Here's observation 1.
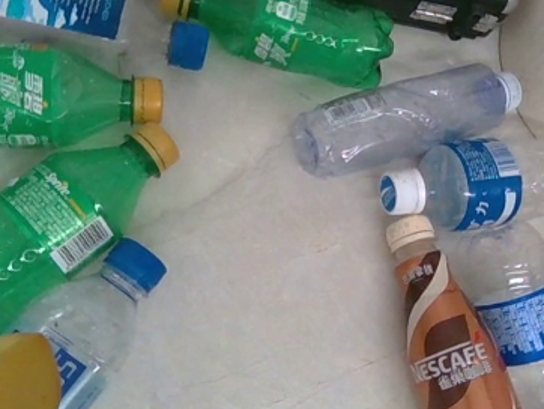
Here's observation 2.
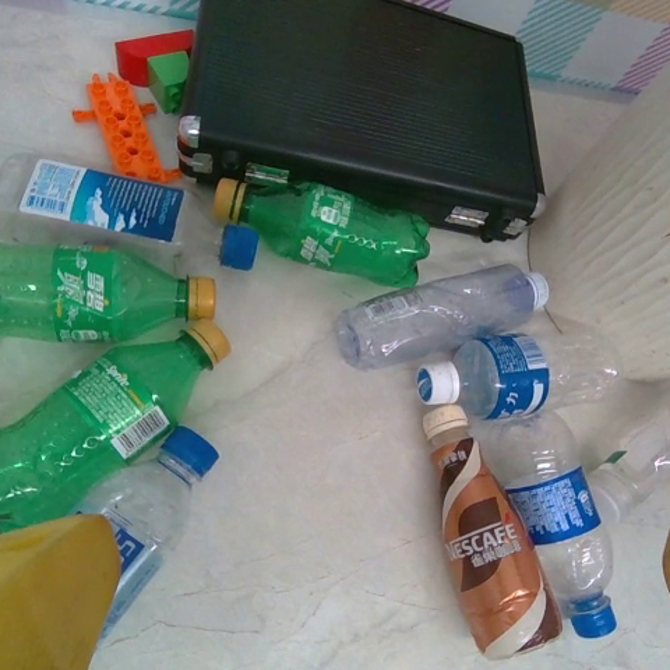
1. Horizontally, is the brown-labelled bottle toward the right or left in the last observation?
right
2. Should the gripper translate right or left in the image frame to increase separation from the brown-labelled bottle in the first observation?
left
